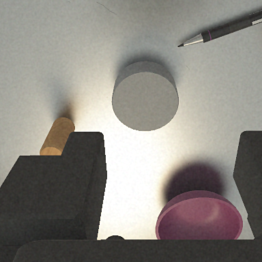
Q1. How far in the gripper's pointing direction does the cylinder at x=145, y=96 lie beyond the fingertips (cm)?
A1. The cylinder at x=145, y=96 is 11.6 cm ahead.

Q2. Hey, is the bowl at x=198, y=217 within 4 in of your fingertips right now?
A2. No.

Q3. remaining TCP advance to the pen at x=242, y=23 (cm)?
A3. Roughly 13.2 cm ahead of the tips.

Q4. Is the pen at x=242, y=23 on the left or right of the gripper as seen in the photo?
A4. Easy: right.

